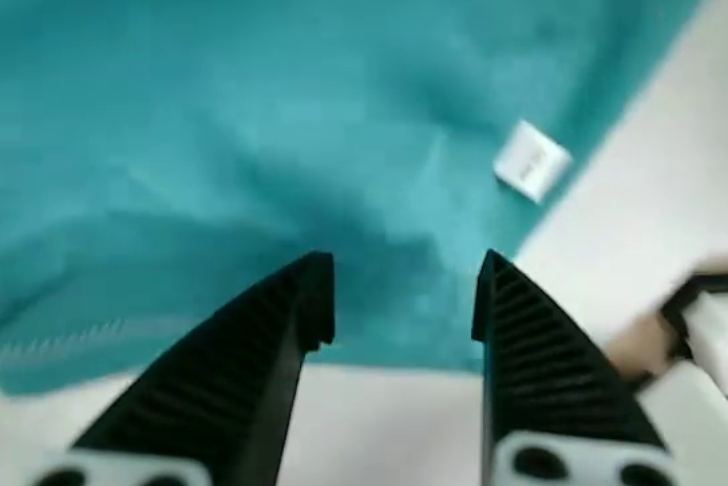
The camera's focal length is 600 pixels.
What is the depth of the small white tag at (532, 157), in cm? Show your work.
Real size ≈ 1.7 cm
Opposite edges: (512, 189), (547, 136)
Size in the image = √((547 - 512)² + (189 - 136)²) = 64 px
Depth = focal length · real size / size in the image = 600 · 1.7 / 64 = 15.9 cm
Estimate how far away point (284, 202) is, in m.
0.155
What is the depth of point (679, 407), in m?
0.187
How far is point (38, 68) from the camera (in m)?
0.131
